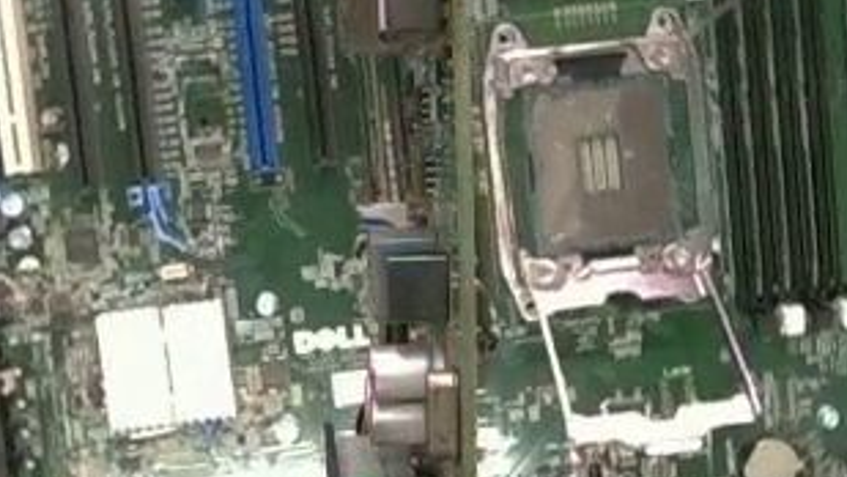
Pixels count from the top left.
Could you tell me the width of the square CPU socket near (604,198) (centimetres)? about 4.8cm
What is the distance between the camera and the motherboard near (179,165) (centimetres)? about 37.4cm
